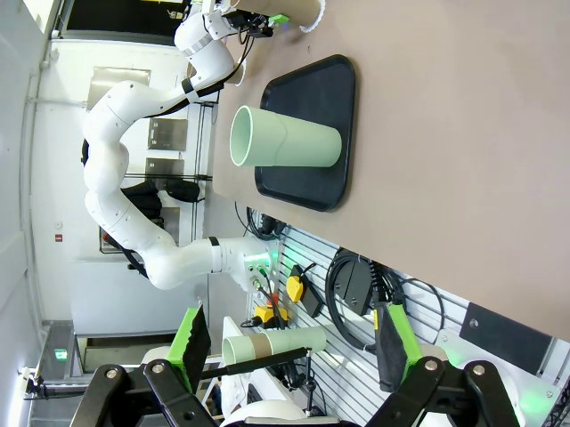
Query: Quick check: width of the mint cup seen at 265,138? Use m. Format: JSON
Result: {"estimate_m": 0.07}
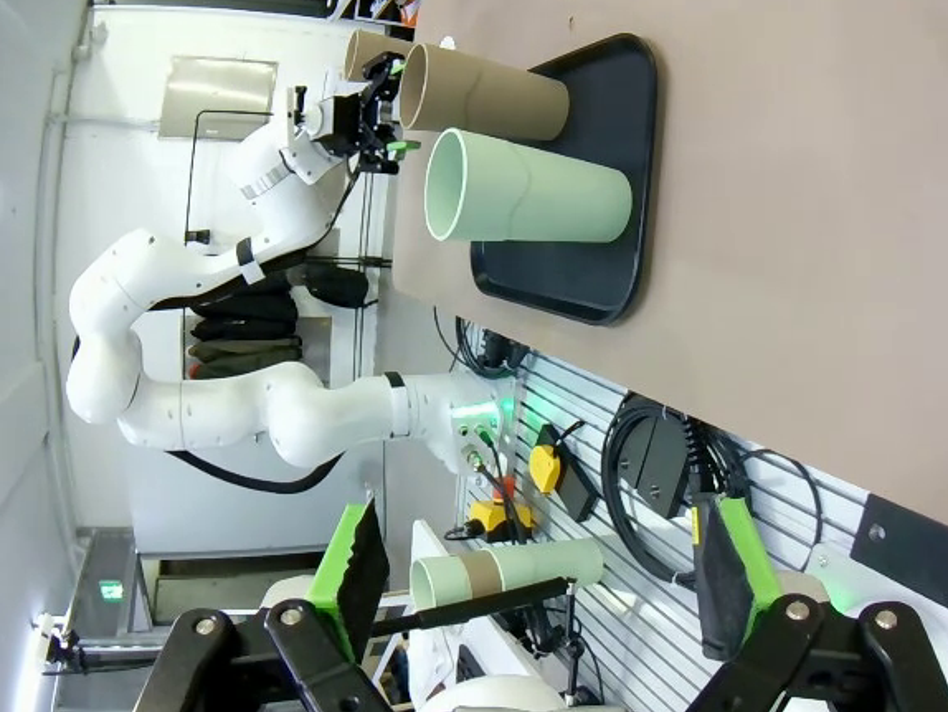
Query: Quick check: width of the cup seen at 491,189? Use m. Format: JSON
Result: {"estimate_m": 0.07}
